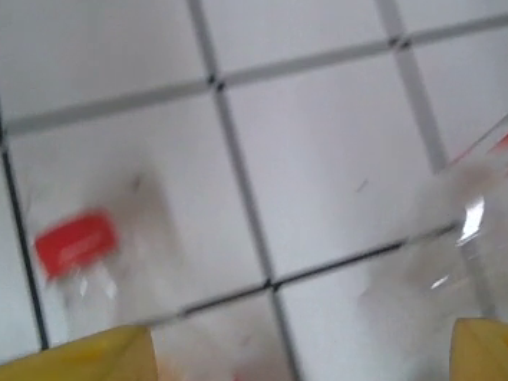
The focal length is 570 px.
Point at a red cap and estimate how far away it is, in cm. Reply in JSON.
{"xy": [82, 239], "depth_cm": 21.1}
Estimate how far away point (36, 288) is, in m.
0.243
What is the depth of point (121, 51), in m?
0.272
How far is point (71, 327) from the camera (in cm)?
24.2
